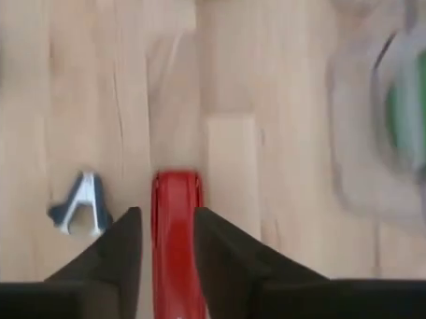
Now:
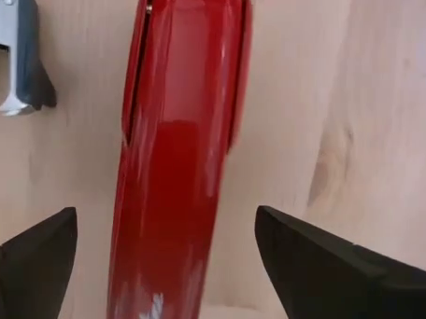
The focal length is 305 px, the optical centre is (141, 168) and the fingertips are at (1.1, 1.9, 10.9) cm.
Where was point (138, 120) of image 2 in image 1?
[159, 235]
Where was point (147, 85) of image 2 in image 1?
[161, 217]
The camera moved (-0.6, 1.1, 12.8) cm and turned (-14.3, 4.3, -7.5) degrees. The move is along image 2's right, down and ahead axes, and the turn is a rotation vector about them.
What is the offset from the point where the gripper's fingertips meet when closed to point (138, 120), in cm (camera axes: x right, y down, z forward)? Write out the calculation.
Match in image 1: (159, 235)
Lens distortion: small, but the parallax is too slight for a reliable depth
Depth by eye ≈ 9.5 cm
Right of the camera = (x − centre x) × depth / focal length = (138 − 141) × 9.5 / 305 = -0.1 cm
Down from the camera = (y − centre y) × depth / focal length = (120 − 168) × 9.5 / 305 = -1.5 cm
Offset = (right, down, depth) − fingertips = (-0.1, -1.5, 9.5) − (1.1, 1.9, 10.9) = (-1.2, -3.4, -1.4) cm
Between the fingers? no
